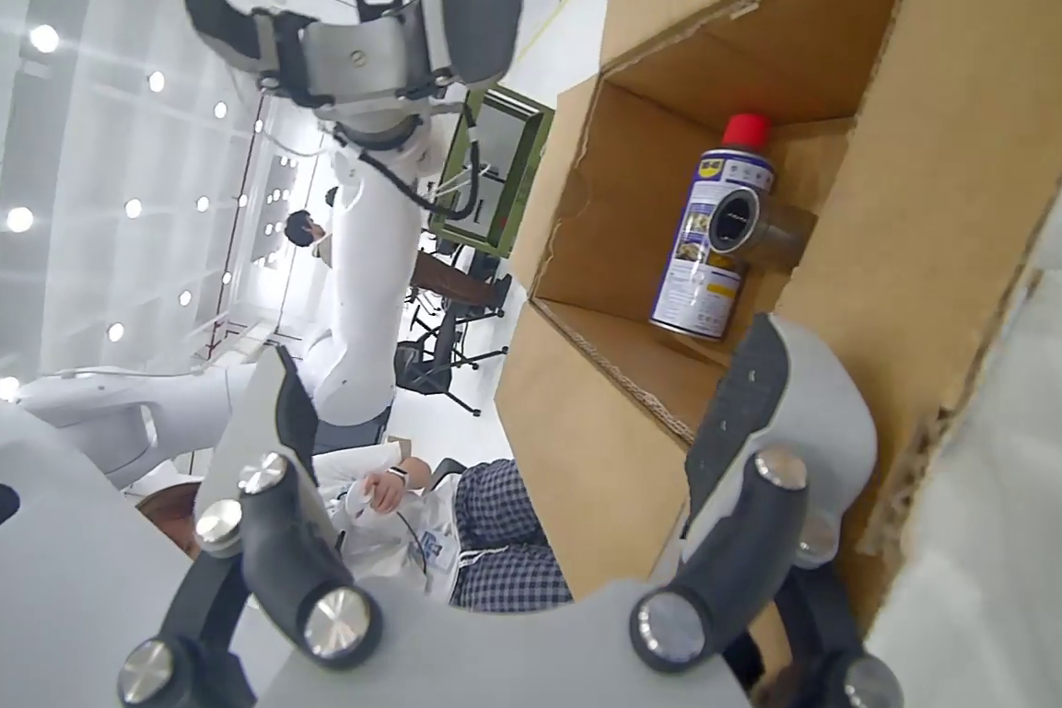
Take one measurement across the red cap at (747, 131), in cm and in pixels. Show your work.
True size: about 3.9 cm
Opposite edges: (725, 128), (768, 134)
Size in pixels = sqrt((768 - 725)^2 + (134 - 128)^2) = 43 px
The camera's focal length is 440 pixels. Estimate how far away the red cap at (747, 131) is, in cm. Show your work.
Depth = focal length * true size / size in pixels = 440 * 3.9 / 43 = 39.9 cm
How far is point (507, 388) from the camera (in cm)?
45.1
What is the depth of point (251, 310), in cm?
607.5
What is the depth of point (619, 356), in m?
0.32
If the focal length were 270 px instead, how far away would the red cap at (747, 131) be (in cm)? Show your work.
Depth = focal length * true size / size in pixels = 270 * 3.9 / 43 = 24.5 cm
